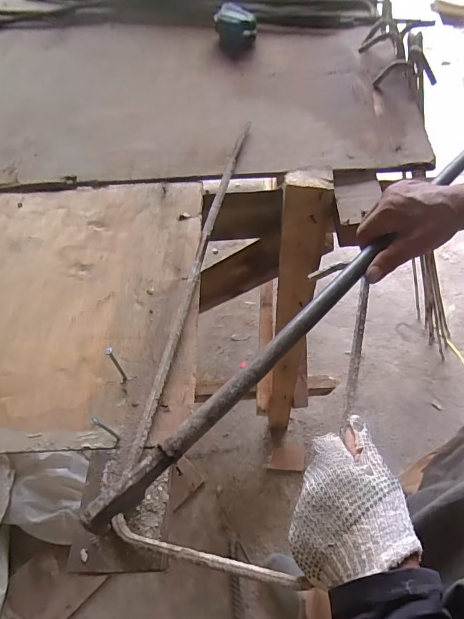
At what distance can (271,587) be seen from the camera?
106.9cm

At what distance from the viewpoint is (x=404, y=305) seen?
1531 millimetres

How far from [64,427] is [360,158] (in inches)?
20.78

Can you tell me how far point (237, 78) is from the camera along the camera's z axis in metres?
0.739

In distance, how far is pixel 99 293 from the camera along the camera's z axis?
0.503 meters

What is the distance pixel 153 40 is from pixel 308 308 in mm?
712

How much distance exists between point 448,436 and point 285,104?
3.766 feet

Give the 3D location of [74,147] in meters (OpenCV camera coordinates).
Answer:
(-0.228, -0.234, 0.646)

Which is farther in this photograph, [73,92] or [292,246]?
[73,92]

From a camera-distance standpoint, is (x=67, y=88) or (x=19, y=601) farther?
(x=19, y=601)

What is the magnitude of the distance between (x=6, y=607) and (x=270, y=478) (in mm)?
796

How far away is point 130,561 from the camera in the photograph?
33.4cm

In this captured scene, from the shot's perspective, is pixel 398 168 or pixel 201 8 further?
pixel 201 8

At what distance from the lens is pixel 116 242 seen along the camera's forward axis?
54.9 cm

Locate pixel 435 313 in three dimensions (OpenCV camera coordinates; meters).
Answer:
(0.719, 0.017, 1.328)

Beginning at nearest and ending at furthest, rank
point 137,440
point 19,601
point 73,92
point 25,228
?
point 137,440
point 25,228
point 73,92
point 19,601

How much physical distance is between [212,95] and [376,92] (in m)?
0.273

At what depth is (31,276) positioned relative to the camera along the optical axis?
0.525 m

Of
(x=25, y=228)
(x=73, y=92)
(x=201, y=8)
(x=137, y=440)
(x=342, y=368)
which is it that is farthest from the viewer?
(x=342, y=368)

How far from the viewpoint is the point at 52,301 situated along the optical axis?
0.501 metres

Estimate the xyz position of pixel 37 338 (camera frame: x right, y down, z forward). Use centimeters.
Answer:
(-21.5, 3.6, 47.3)

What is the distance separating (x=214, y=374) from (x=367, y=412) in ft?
1.845

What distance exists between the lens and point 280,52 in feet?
2.518
